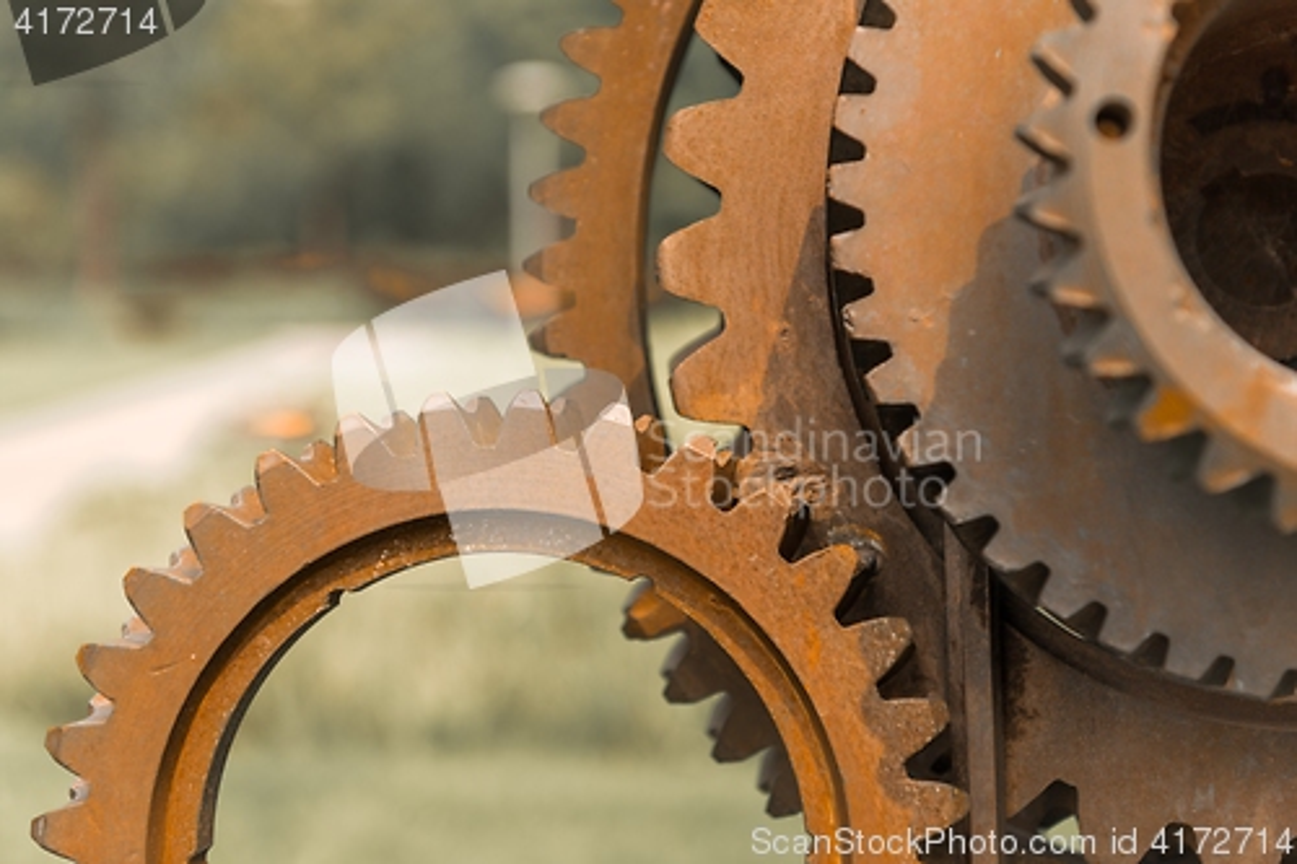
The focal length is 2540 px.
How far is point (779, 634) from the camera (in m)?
1.07
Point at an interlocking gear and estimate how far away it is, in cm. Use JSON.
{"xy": [392, 535], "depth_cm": 109.0}
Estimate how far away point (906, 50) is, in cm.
108.5
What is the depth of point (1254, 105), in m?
1.13
